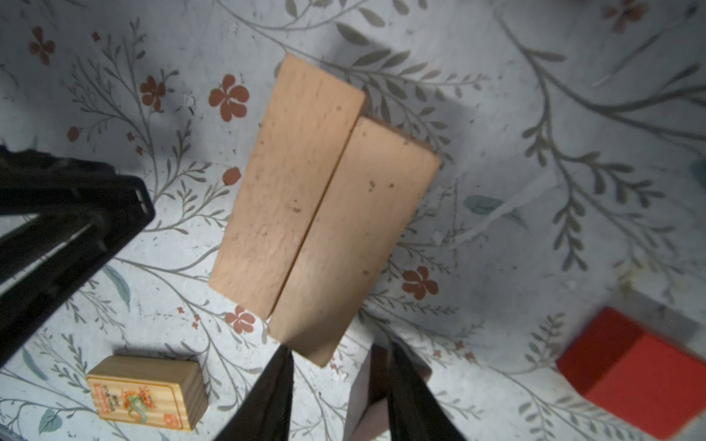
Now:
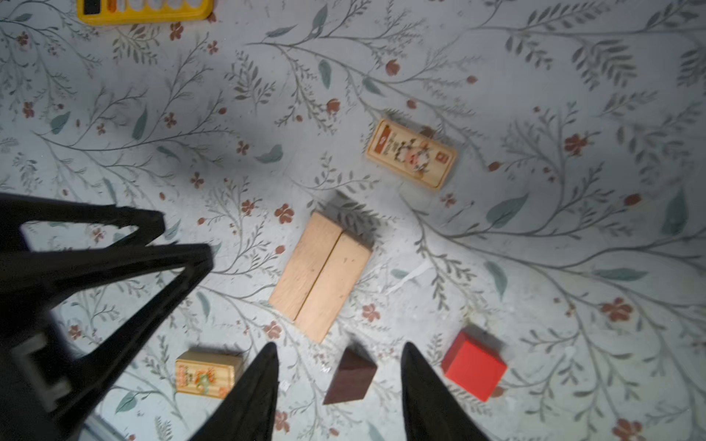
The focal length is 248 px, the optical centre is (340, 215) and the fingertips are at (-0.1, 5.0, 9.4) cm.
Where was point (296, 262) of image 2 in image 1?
[257, 195]
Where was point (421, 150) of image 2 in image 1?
out of view
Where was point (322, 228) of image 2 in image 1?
[311, 100]
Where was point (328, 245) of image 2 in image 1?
[331, 145]
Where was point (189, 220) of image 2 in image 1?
[52, 136]
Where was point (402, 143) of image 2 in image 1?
out of view
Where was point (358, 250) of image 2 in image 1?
[404, 154]
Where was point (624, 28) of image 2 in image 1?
out of view
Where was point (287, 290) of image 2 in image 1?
[245, 260]
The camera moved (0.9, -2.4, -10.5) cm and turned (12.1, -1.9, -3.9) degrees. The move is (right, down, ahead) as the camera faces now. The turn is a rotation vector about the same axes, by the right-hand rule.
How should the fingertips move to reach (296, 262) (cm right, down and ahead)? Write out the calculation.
In image 1: (257, 195)
Lens distortion: small
Without the rotation = (257, 195) rotated by (-12.1, 1.9, 3.9) degrees = (266, 242)
Parallax in x = 266 - 296 = -30 px
Pixels from centre = 266 - 340 = -74 px
Depth = (focal length × move right - pixels from centre × move ahead) / parallax = (248 × 0.9 - (-74) × (-10.5)) / (-30) = (223.2 - 777) / (-30) = -553.8 / (-30) = 18.5 cm
Right of the camera ≈ -3.3 cm
Down from the camera ≈ 3.3 cm
Offset = (right, down, depth) - fingertips = (-3.3, 3.3, 18.5) - (-0.1, 5.0, 9.4) = (-3.2, -1.7, 9.1) cm
Between the fingers? no
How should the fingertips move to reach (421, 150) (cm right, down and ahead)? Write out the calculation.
In image 1: out of view, so can't triangulate
Estimated depth ≈ 17.6 cm
Right of the camera ≈ 5.8 cm
Down from the camera ≈ -4.3 cm
Offset = (right, down, depth) - fingertips = (5.8, -4.3, 17.6) - (-0.1, 5.0, 9.4) = (5.9, -9.3, 8.2) cm
Between the fingers? no
